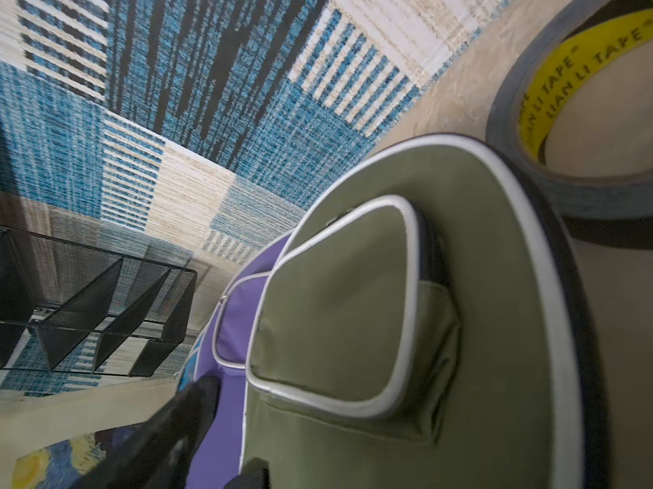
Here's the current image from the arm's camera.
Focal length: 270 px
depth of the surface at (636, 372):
0.09 m.
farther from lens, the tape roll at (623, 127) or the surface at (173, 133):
The surface at (173, 133).
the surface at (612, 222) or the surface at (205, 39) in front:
The surface at (612, 222).
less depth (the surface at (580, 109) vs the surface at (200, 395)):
The surface at (200, 395).
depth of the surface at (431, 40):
0.23 m.
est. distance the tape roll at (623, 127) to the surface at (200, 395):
0.20 m.
